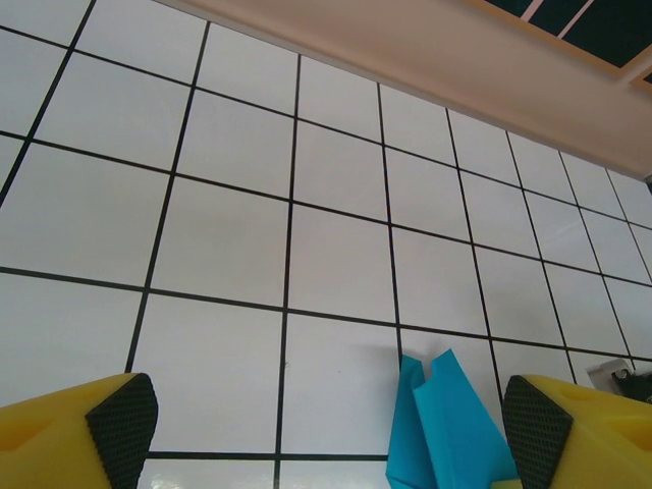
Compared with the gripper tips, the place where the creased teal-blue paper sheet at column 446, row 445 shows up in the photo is lower.
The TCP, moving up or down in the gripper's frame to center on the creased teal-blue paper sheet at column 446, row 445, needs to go 0.19 meters down.
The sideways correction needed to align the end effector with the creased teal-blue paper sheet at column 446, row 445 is 0.09 meters to the right.
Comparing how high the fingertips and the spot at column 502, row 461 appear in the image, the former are higher.
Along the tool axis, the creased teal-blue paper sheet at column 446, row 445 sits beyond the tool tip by 0.13 meters.
